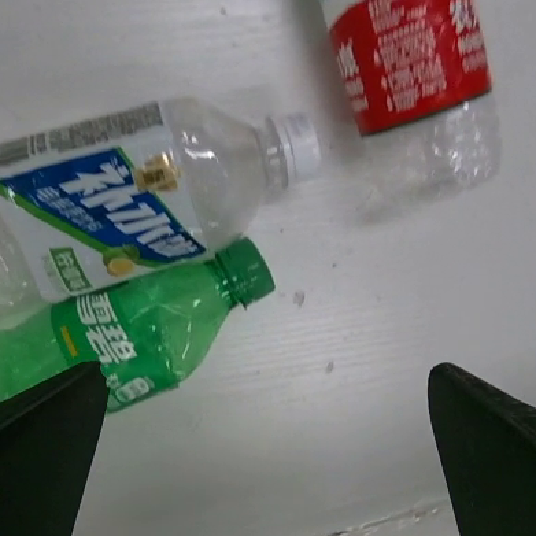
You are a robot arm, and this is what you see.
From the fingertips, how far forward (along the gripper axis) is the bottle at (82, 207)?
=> approximately 79 millimeters
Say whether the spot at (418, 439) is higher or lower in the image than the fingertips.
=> lower
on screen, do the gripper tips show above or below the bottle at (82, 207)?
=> below
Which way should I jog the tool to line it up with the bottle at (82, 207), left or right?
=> left
